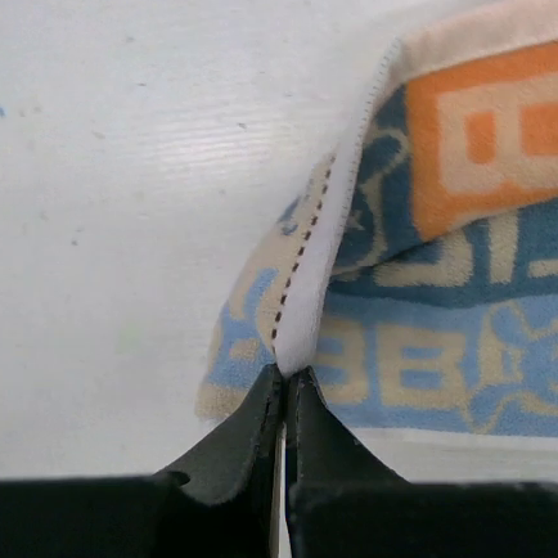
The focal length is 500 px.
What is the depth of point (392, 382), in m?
0.211
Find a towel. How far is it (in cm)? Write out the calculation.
Position in the image: (495, 264)
Edge pixels: (459, 17), (459, 432)
Apparent size = 432 - 17 = 415 px
Physical size ~ 15.5 cm
Distance = focal length * physical size / apparent size = 500 * 15.5 / 415 = 18.7 cm
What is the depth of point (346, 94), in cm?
18.8
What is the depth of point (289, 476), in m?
0.074
